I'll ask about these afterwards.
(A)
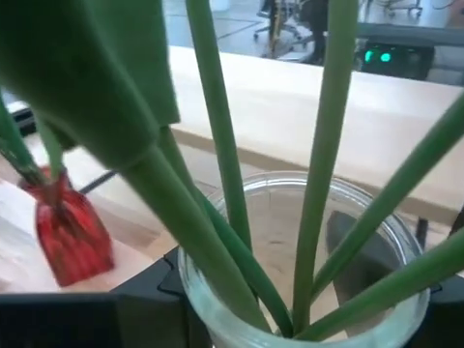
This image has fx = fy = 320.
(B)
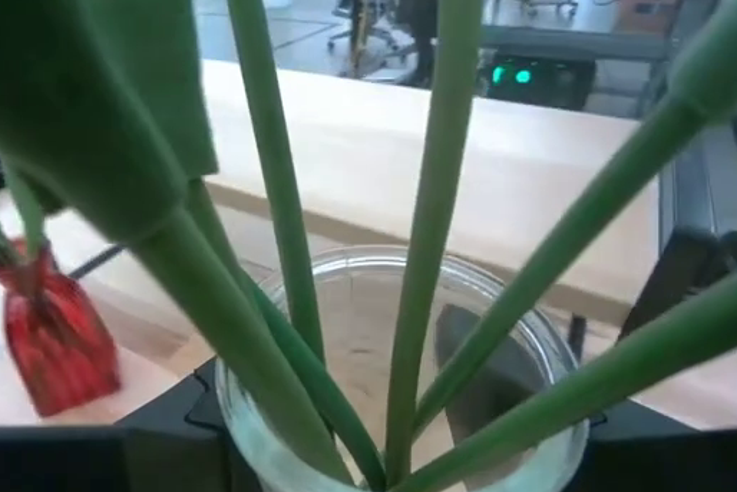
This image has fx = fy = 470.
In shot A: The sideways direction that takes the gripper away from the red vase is right.
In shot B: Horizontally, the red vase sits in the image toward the left.
